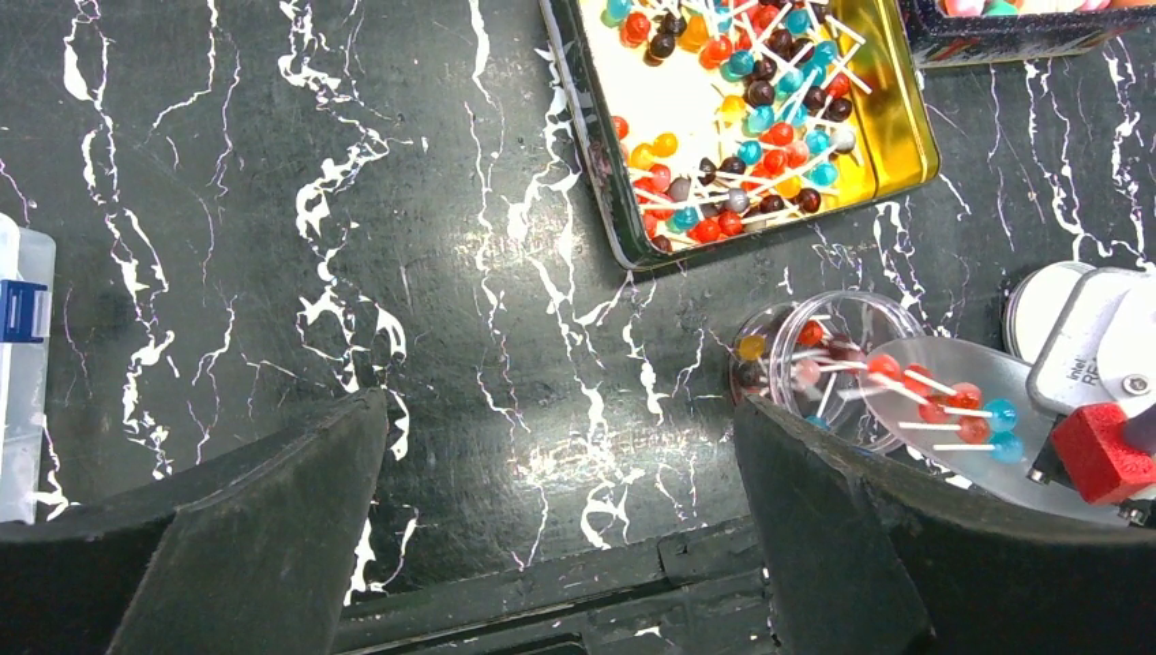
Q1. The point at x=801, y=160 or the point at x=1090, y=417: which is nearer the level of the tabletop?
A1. The point at x=801, y=160 is lower.

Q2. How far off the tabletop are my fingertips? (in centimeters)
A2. I'd estimate 17.1 cm.

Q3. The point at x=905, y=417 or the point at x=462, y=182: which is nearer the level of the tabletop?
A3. The point at x=462, y=182 is lower.

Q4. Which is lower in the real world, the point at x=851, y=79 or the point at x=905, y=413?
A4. The point at x=851, y=79 is lower.

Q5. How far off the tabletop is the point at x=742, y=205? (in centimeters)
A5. It's 1.8 cm up.

